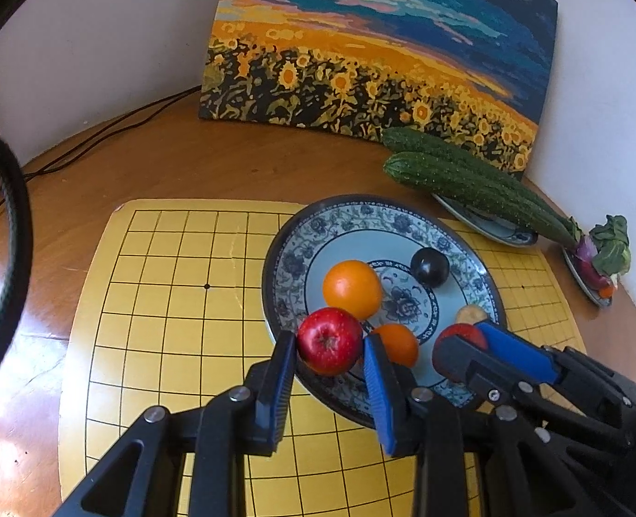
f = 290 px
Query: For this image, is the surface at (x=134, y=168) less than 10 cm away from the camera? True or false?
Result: False.
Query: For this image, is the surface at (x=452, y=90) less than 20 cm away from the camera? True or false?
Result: False.
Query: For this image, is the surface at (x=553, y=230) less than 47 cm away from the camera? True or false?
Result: True.
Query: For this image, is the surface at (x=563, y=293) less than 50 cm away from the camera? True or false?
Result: True.
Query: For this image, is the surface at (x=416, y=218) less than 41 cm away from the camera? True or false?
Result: True.
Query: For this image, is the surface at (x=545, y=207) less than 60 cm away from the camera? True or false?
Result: True.
